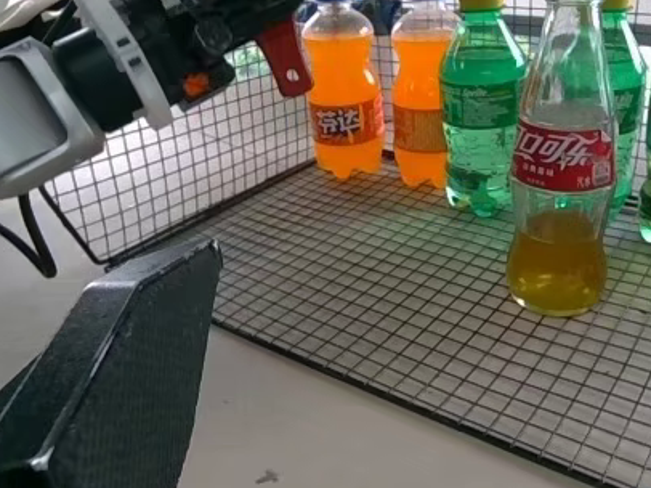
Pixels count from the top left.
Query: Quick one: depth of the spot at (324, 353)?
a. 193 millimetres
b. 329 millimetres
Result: b
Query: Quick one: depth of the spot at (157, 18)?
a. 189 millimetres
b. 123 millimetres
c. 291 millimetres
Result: c
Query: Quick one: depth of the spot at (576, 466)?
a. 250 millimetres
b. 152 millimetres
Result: a
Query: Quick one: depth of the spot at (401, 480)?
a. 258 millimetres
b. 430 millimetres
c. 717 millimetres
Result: a
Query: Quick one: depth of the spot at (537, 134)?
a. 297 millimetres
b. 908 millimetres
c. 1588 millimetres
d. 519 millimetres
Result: a
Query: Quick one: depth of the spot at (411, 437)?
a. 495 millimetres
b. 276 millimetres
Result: b
